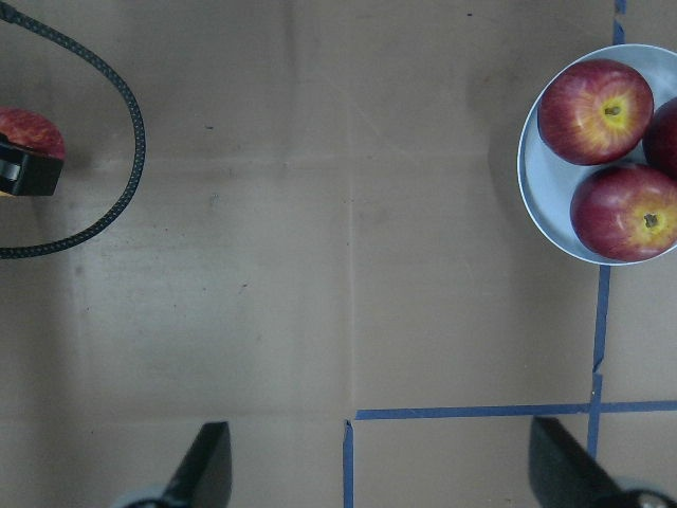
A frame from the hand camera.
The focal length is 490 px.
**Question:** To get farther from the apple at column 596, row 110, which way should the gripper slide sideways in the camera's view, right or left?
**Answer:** left

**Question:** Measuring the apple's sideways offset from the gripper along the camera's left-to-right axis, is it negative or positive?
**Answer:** positive

